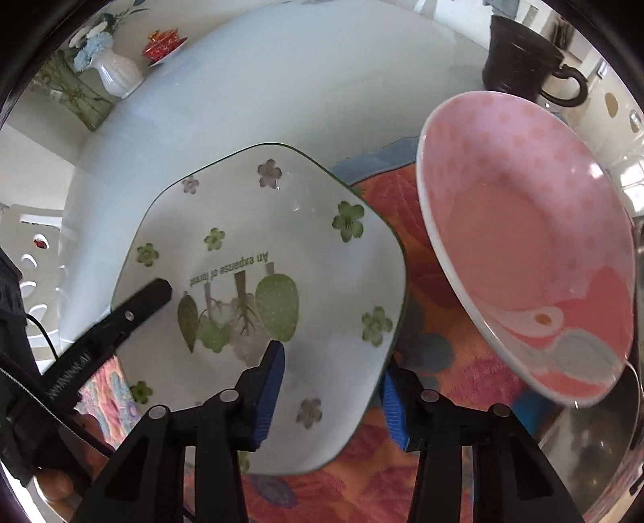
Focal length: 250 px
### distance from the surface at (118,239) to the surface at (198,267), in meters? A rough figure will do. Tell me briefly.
The actual distance between the surface at (118,239) and the surface at (198,267) is close to 0.15m.

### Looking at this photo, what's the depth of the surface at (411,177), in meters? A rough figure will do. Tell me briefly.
The surface at (411,177) sits 0.14m from the camera.

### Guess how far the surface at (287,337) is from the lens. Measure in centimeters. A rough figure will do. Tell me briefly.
The distance between the lens and the surface at (287,337) is 13cm.

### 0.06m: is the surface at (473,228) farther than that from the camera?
Yes.

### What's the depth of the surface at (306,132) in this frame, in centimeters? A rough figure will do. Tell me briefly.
From the viewpoint of this photo, the surface at (306,132) is 17cm away.

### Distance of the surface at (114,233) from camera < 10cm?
No.

